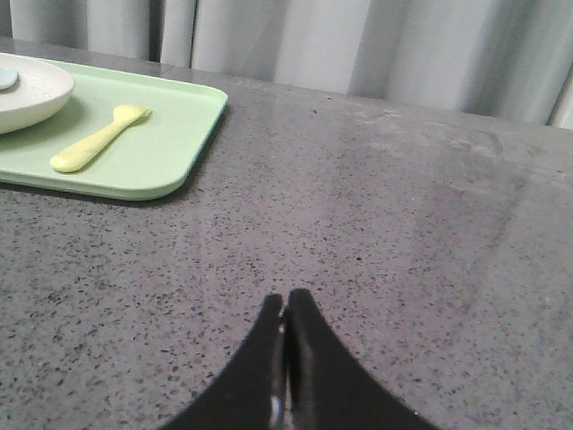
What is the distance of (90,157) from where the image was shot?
13.03 inches

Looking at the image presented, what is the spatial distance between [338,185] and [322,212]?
5.2cm

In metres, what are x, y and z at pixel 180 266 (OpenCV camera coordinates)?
(-0.056, 0.034, 0.241)

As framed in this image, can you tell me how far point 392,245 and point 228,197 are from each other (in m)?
0.119

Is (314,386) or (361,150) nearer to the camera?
(314,386)

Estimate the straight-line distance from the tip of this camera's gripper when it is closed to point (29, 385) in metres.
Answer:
0.117

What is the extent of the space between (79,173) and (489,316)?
279 mm

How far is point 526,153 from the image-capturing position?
0.518 meters

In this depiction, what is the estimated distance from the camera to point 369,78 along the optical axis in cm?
63.2

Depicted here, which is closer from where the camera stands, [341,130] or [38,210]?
[38,210]

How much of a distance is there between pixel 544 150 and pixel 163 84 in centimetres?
46.0

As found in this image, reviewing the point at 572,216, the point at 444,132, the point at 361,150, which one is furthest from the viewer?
the point at 444,132

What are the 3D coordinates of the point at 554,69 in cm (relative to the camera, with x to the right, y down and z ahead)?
(37.3, -18.6, 61.3)

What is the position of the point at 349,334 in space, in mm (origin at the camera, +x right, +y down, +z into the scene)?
(32, 63, 215)

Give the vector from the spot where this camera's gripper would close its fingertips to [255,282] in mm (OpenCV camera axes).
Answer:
(-18, 10, 121)

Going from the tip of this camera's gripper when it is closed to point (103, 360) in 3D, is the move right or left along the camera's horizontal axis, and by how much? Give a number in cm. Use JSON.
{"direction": "left", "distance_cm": 7.7}

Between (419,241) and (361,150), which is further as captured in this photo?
(361,150)

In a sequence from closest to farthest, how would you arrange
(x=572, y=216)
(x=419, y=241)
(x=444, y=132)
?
(x=419, y=241) → (x=572, y=216) → (x=444, y=132)

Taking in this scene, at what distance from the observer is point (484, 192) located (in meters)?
0.398

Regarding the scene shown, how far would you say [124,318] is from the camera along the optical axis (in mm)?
203

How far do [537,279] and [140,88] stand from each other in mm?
437

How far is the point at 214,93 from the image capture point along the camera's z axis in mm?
504

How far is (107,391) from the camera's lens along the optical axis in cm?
17.0

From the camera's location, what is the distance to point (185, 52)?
629mm

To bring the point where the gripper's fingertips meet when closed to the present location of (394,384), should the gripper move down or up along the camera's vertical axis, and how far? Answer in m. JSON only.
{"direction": "down", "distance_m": 0.046}

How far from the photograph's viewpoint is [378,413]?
63 millimetres
